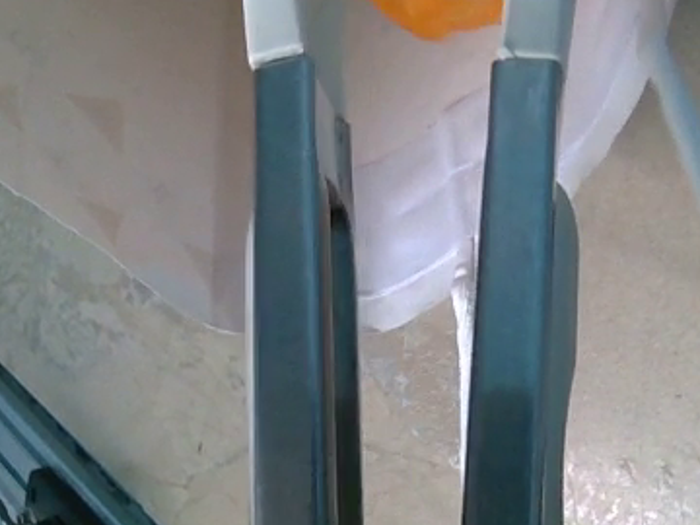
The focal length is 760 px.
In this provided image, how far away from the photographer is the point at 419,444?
0.946 feet

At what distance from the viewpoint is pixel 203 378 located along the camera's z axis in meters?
0.377

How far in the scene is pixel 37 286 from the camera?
484 mm

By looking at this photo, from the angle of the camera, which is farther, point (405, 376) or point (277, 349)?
point (405, 376)

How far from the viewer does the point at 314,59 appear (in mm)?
93

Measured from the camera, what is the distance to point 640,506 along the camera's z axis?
9.05 inches

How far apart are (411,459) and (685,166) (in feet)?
0.482

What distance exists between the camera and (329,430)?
7.9 cm

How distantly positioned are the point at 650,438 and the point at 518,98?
176 mm

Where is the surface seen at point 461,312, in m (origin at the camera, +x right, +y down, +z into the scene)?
(0.040, 0.018, 0.271)

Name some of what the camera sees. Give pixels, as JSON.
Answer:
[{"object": "bag", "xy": [67, 76]}]

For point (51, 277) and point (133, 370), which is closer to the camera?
point (133, 370)

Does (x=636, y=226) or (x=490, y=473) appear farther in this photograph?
(x=636, y=226)

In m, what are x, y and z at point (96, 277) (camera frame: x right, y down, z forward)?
(-0.142, 0.009, 0.439)

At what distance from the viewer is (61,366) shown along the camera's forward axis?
469 millimetres

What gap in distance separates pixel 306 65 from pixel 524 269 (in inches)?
1.39

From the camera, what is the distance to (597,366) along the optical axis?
239 mm

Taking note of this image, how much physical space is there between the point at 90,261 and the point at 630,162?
0.314 m
